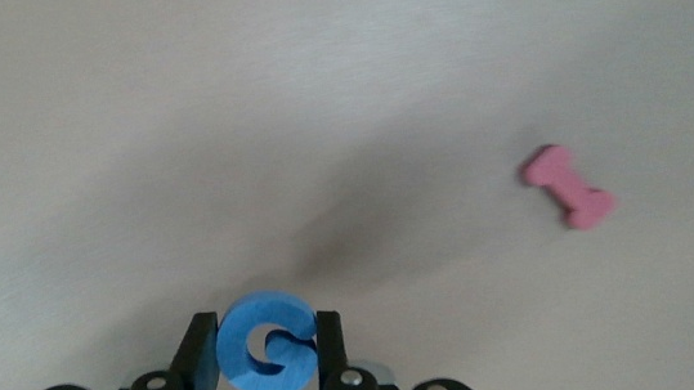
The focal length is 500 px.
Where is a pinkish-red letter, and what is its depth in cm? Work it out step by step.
Pixel: (568, 188)
Endpoints: (537, 155), (600, 220)
Span in the image = sqrt((600 - 537)^2 + (220 - 155)^2) = 91 px
Real span: about 3.3 cm
Distance from the camera = focal length * real span / span in the image = 500 * 3.3 / 91 = 18.1 cm
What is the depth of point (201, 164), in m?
0.188
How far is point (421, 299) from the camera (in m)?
0.190
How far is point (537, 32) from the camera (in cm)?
17.9
